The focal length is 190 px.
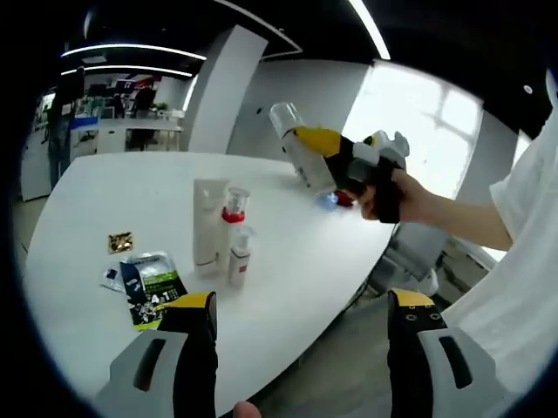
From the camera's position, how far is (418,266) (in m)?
1.222

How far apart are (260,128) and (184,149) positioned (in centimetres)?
135.7

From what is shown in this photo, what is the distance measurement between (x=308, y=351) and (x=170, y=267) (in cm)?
29.1

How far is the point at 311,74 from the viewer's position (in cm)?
232.2

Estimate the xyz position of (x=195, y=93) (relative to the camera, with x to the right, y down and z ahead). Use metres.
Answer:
(-1.522, -1.824, 2.020)

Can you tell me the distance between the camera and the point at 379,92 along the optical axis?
1.886 meters

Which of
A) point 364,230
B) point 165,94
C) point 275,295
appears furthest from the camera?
point 165,94

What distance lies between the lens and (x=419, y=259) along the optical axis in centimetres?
121.8

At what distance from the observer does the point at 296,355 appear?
229 mm

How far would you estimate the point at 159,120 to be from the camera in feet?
6.911

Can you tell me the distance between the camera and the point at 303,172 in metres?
0.196

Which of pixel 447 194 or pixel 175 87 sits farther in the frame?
pixel 175 87

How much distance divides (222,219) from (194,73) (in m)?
5.714

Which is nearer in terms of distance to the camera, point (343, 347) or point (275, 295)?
point (343, 347)

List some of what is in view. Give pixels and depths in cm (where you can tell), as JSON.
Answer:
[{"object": "small white bottle", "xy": [240, 257], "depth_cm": 28.0}, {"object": "red collar", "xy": [233, 216], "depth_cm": 29.1}, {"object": "tall white tube", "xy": [207, 222], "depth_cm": 26.1}, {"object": "white table", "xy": [105, 187]}, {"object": "clear-capped bottle", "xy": [288, 129]}, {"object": "small gold packet", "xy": [120, 241]}]

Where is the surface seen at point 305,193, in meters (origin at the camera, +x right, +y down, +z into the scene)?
(0.048, -0.115, 1.006)

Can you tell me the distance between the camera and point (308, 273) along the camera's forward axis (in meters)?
0.428

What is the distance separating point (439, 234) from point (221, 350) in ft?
5.205
